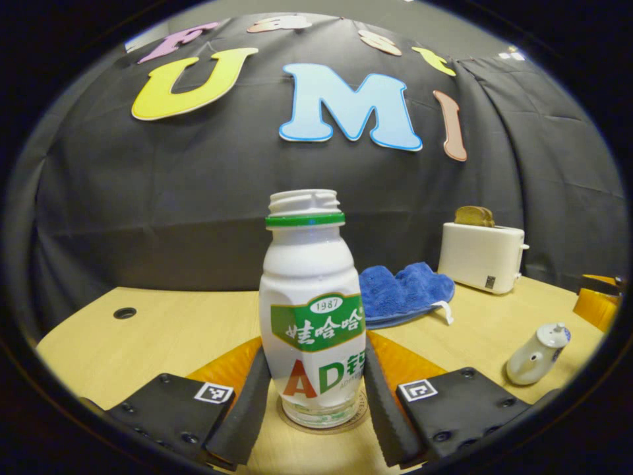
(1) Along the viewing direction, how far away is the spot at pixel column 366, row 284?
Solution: Approx. 0.426 m.
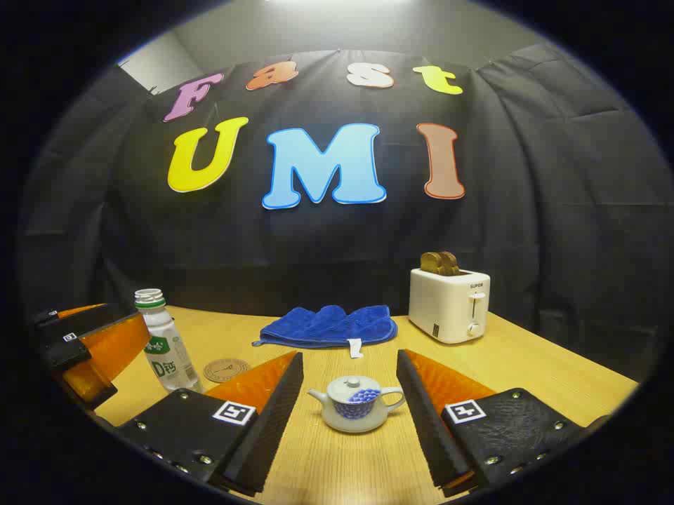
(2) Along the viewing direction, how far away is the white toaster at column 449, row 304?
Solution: Approx. 0.387 m.
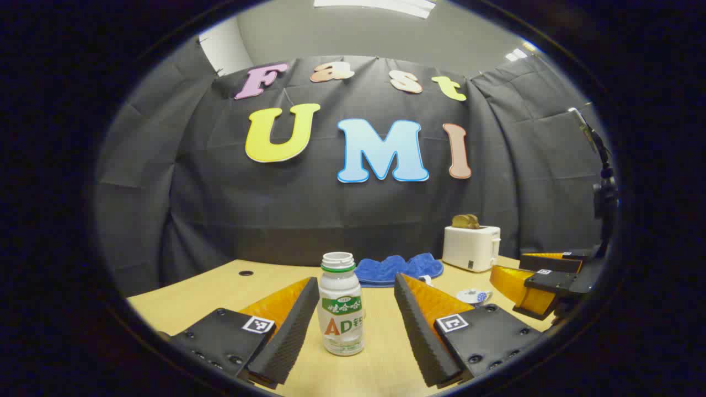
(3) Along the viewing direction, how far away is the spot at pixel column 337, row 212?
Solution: Approx. 0.684 m.
